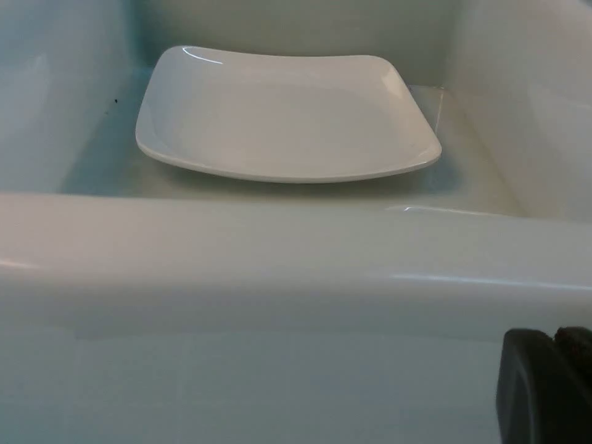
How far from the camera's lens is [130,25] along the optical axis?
1.798ft

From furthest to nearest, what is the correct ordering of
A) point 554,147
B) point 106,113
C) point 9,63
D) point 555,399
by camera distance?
point 106,113 → point 554,147 → point 9,63 → point 555,399

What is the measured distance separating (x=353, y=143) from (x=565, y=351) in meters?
0.350

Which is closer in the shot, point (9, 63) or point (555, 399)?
point (555, 399)

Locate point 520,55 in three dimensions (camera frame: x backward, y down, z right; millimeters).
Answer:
(-441, -134, 181)

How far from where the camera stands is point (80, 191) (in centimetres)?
39.3

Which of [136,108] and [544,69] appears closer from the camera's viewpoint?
[544,69]

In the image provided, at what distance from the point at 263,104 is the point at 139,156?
0.385ft

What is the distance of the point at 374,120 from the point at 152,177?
0.625 feet

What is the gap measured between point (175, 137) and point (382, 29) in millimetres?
275

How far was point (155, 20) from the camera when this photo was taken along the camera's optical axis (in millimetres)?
571

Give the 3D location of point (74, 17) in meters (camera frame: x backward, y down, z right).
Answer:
(-0.421, -0.149, -0.161)

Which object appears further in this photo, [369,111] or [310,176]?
[369,111]

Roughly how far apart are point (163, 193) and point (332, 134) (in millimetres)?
144

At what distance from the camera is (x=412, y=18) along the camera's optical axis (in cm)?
56.8

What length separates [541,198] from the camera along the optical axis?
1.290 feet

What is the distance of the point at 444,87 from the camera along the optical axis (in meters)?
0.597

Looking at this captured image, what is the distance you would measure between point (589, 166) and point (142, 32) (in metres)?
0.435

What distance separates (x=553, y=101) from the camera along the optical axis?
387 mm

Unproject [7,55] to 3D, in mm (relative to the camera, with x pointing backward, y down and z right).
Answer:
(-326, -94, -162)

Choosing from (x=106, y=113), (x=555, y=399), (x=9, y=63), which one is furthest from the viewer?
(x=106, y=113)

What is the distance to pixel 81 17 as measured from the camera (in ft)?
1.434

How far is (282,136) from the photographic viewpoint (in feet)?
1.454
